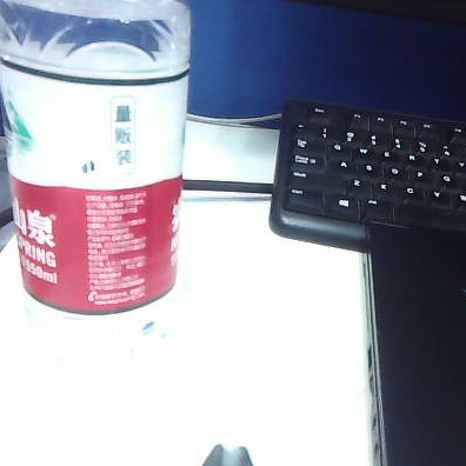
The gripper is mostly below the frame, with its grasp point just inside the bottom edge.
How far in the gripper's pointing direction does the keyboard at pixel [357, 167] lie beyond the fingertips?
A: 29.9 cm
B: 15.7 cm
A
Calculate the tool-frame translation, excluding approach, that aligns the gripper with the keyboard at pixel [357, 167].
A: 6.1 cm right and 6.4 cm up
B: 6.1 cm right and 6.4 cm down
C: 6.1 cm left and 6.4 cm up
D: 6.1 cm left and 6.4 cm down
B
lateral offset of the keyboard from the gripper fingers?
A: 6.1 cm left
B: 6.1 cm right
B
